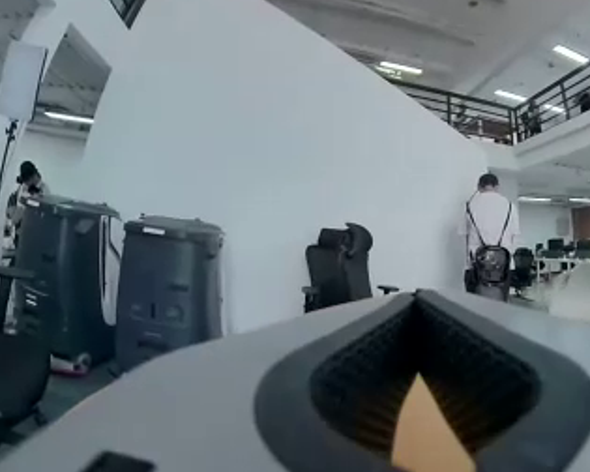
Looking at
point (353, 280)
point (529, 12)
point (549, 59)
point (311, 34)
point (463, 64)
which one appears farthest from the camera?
point (463, 64)

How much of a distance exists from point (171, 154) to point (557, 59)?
313.08 inches

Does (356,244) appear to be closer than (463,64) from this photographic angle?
Yes

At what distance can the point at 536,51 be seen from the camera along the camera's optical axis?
12.567ft

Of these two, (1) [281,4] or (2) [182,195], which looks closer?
(2) [182,195]

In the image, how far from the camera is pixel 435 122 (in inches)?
97.43

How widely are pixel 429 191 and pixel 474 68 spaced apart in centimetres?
550.4

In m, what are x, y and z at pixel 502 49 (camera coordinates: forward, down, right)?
(4.038, -3.983, 4.293)

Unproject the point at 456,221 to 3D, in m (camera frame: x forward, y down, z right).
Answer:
(2.495, -0.073, 1.541)

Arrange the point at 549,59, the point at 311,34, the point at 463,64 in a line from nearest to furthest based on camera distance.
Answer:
the point at 311,34 → the point at 549,59 → the point at 463,64

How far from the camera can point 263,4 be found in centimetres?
246.2

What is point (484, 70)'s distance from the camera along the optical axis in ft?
15.894

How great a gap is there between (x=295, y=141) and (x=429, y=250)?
63.19 inches

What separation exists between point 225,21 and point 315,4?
4.195m

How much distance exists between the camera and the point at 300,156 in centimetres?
248.6

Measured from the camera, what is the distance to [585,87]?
2.884 meters

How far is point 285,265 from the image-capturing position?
249.9 centimetres

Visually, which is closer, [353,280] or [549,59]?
[353,280]

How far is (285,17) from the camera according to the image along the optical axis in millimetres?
2464

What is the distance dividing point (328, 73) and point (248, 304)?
86.07 inches

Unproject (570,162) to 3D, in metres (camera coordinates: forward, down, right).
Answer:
(3.477, -1.101, 5.039)

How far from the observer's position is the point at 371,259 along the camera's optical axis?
249.6cm

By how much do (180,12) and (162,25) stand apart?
233mm
